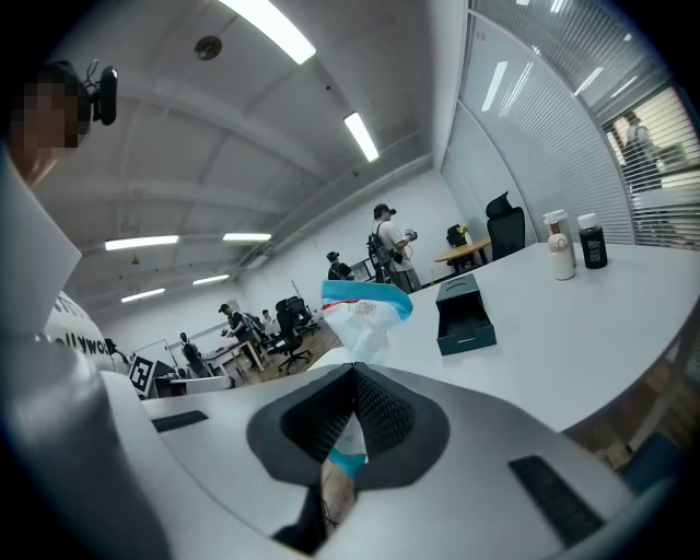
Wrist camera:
- Estimate depth: pixel 208,222. Use meters.
- 3.11 meters
- How far does the camera sit from pixel 405,265? Use meters.
- 2.09 meters
- How much distance lies between pixel 405,265 and pixel 354,194, point to point? Use meters.
- 2.43 meters
- distance camera pixel 354,194
Use meters.
- 3.57 meters
